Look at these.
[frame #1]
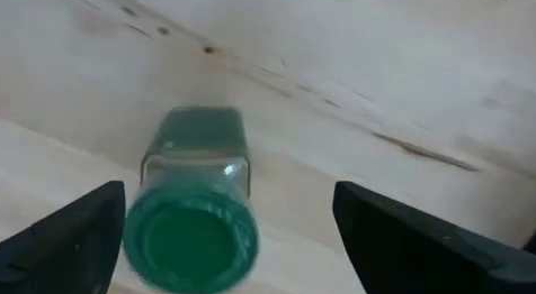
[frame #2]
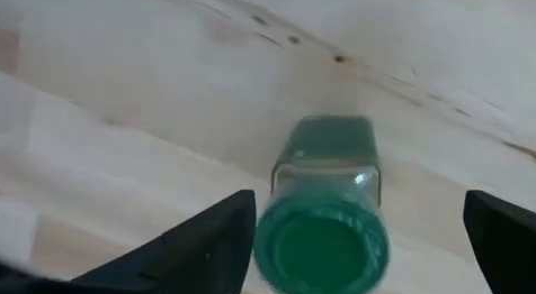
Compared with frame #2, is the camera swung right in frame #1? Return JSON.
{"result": "yes"}
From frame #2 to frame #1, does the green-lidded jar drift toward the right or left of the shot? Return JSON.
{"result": "left"}
